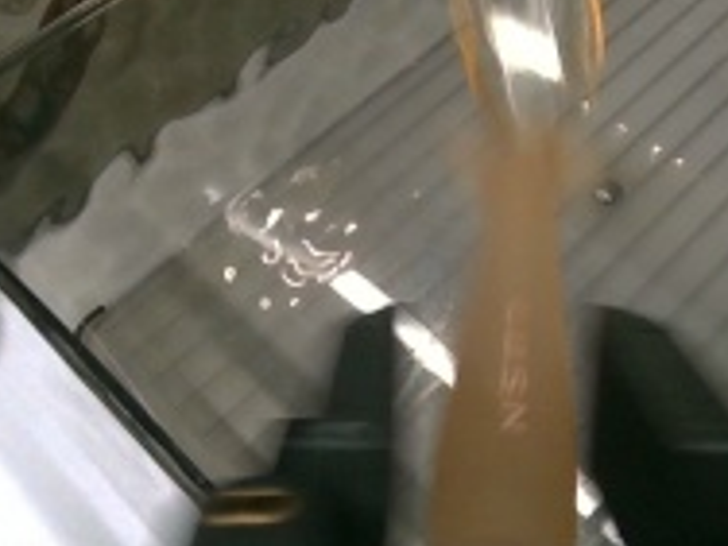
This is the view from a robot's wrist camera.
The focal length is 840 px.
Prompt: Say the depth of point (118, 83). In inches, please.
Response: 7.4 inches

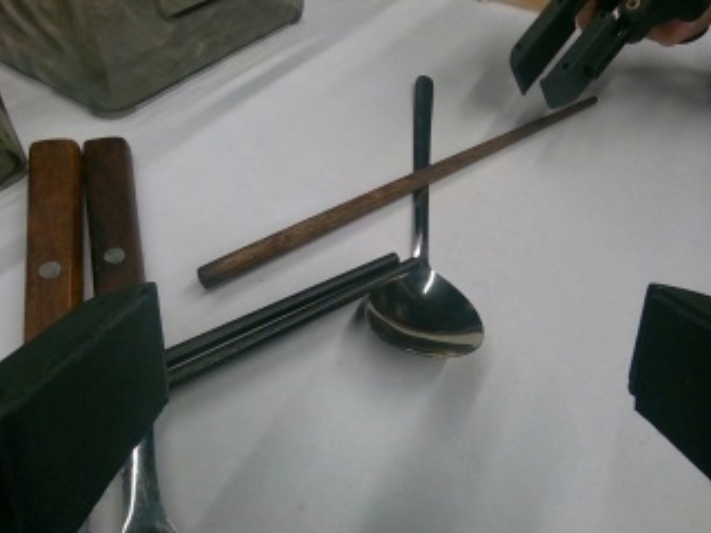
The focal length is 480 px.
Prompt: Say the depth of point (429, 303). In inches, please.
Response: 6.2 inches

